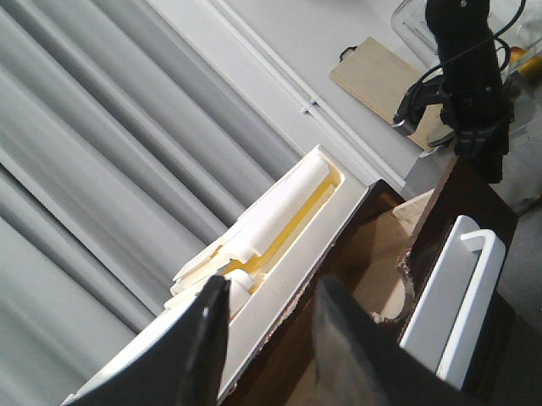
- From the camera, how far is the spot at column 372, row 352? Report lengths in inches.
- 3.0 inches
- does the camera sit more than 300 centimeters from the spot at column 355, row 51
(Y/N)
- N
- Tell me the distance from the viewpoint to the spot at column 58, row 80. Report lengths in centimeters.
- 90.9 centimeters
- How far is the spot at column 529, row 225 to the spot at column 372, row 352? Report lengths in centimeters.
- 57.1 centimeters
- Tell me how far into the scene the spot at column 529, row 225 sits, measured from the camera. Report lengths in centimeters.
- 55.0 centimeters
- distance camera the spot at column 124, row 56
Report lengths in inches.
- 40.5 inches
